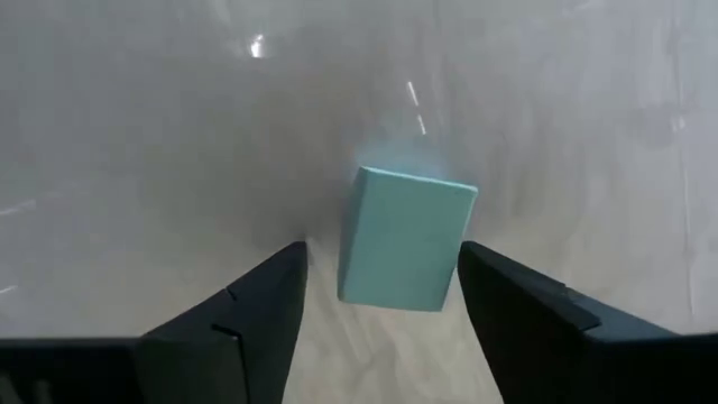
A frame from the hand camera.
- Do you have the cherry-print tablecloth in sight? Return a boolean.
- False
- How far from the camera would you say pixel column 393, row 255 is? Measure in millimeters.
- ~97 millimeters
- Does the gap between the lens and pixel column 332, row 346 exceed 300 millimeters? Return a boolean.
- False
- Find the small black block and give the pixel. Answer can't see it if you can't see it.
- can't see it
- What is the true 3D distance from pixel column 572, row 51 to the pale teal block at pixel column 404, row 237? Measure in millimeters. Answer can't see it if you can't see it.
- ~73 millimeters
